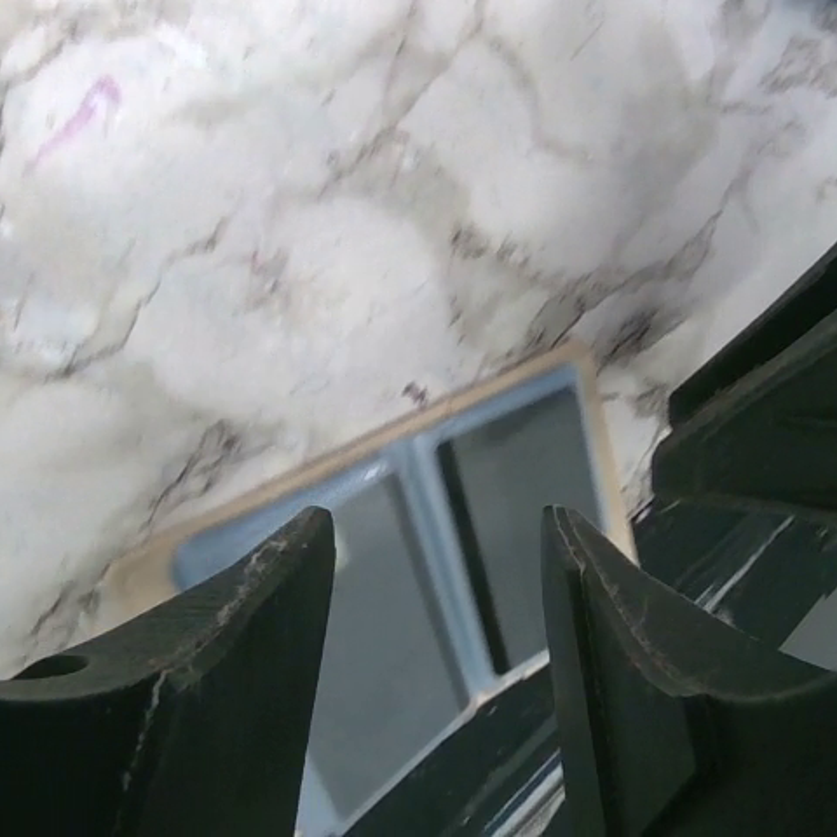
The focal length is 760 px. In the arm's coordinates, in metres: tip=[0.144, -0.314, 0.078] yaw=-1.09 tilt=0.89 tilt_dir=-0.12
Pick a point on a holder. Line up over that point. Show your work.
Holder: pixel (429, 504)
Where the gripper would land: (304, 461)
Error right in the image ≈ 0.036 m
Error up in the image ≈ -0.017 m
Image right, in the arm's axes = (cos(yaw), sin(yaw)) = (cos(-1.09), sin(-1.09)) = (0.462, -0.887)
Image up, in the arm's axes = (-sin(yaw), cos(yaw)) = (0.887, 0.462)
Move = error right × image right + error up × image up = 0.036 × (0.462, -0.887) + (-0.017) × (0.887, 0.462) = (0.002, -0.040) m
Target = tip + move = (0.144, -0.314) + (0.002, -0.040) = (0.146, -0.354) m
Distance to move = √(0.002² + (-0.040)²) = 0.040 m
Already lined up (within 0.02 m)? 0.040 ≥ 0.02, so no
